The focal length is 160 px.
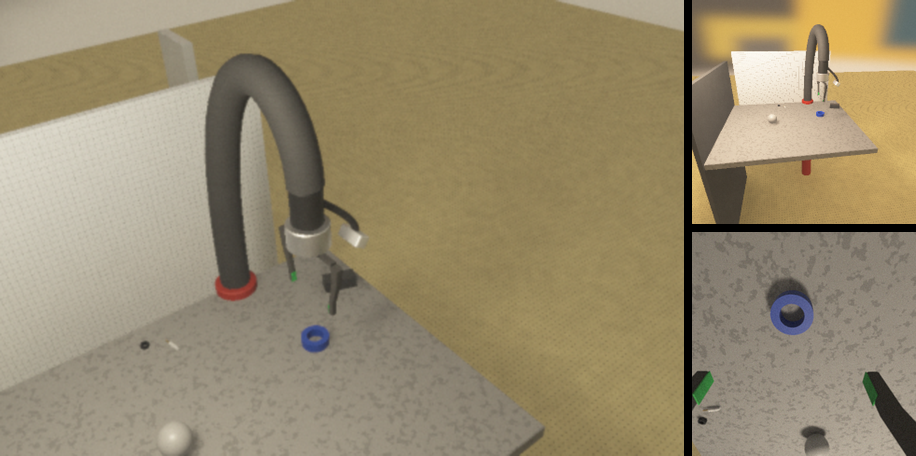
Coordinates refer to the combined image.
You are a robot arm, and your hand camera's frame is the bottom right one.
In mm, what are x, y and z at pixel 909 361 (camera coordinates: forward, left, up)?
(265, -171, -29)

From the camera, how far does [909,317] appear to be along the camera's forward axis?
0.730ft

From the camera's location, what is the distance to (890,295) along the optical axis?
206 millimetres

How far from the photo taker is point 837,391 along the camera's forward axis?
30.5 centimetres

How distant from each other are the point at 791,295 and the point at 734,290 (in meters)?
0.076

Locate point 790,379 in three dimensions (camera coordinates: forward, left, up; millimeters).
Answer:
(289, 25, -63)

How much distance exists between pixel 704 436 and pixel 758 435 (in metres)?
0.138

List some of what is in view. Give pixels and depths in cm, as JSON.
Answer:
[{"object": "ball", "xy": [816, 446], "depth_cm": 34.5}, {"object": "nut", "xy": [702, 420], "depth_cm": 34.8}, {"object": "plug", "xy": [712, 409], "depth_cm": 32.9}]

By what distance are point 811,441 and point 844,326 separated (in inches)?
10.72

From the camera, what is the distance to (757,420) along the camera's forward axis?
0.360 metres

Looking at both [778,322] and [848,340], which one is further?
[848,340]

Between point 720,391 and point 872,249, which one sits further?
point 720,391

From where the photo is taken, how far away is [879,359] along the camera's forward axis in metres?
0.263

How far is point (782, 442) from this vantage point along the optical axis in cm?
41.1

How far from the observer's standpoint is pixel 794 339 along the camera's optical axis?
0.796ft

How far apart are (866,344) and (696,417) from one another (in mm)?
388

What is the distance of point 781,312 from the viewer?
0.718ft
